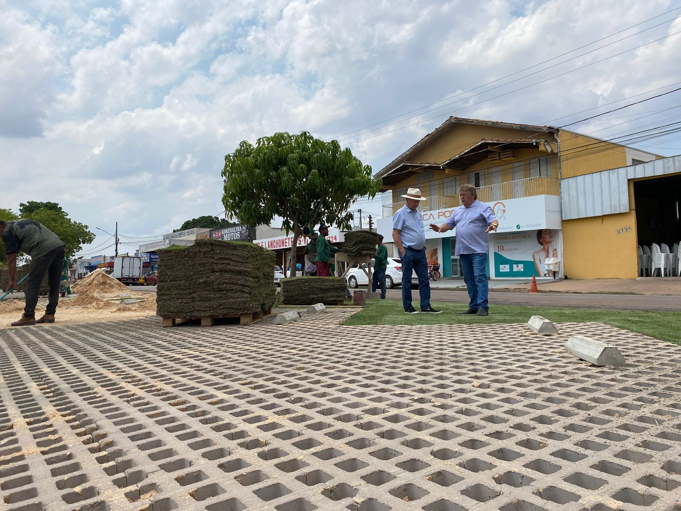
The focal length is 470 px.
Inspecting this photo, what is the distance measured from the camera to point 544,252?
22062 millimetres

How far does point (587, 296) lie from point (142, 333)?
446 inches

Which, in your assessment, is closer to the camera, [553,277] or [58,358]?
[58,358]

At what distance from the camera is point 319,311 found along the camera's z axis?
7711 mm

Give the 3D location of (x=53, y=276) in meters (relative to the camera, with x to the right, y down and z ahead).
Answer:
(-4.66, 0.34, 7.70)

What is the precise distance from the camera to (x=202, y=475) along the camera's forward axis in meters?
1.66

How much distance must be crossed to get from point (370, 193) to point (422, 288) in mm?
7084

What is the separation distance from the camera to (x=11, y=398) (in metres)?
2.82

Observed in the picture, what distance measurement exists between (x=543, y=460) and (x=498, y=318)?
14.8 ft

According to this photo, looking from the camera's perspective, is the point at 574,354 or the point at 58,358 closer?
the point at 574,354

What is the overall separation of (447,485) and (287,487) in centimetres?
52

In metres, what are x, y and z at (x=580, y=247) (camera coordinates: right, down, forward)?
(10.60, -0.35, 20.94)

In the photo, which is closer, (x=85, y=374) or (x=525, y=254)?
(x=85, y=374)

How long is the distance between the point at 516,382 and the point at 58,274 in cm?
754

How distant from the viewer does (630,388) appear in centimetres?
257

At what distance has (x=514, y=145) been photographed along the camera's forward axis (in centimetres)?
2358

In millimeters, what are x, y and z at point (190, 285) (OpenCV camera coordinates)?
(-1929, 390, 6082)

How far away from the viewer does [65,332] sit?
6.12m

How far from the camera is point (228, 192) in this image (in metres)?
13.2

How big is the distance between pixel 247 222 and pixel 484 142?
49.0 feet

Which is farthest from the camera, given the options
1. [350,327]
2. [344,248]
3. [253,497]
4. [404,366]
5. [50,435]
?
[344,248]

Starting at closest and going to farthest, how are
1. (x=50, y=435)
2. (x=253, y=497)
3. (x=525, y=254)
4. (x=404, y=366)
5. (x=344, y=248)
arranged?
(x=253, y=497)
(x=50, y=435)
(x=404, y=366)
(x=344, y=248)
(x=525, y=254)

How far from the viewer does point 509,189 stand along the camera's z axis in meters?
23.2
